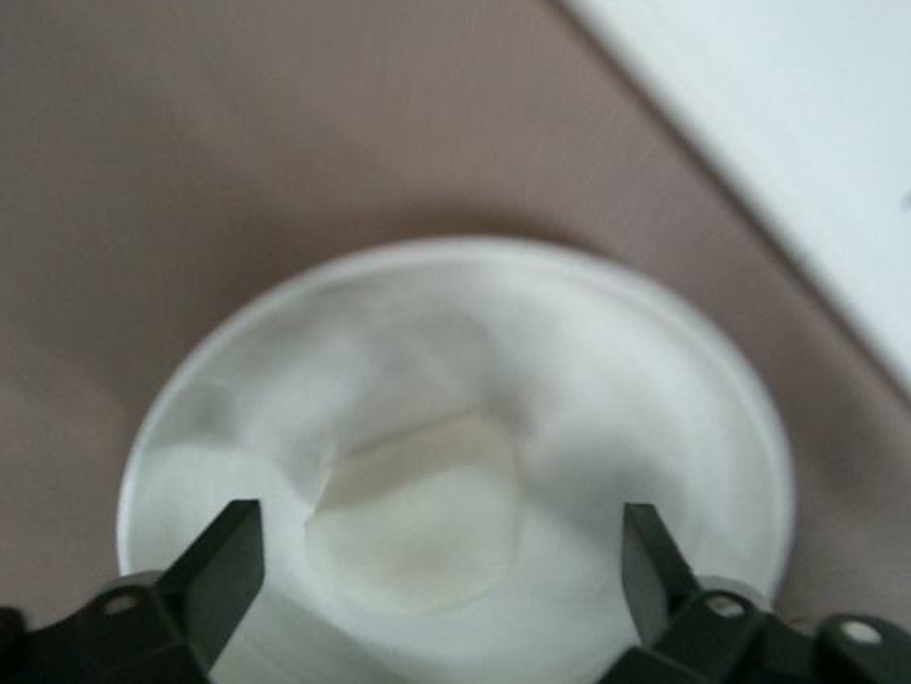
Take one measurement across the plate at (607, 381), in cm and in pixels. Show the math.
Physical size ≈ 19.5 cm
Edges: (129, 460), (789, 460)
Size in pixels = 789 − 129 = 660 px
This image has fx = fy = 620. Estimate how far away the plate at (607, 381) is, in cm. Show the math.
Depth = focal length × physical size / size in pixels = 620 × 19.5 / 660 = 18.3 cm
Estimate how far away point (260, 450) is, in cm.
18.5
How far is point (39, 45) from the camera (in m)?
0.154
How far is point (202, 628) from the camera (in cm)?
11.9
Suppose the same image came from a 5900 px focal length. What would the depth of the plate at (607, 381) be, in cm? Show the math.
Depth = focal length × physical size / size in pixels = 5900 × 19.5 / 660 = 174.3 cm
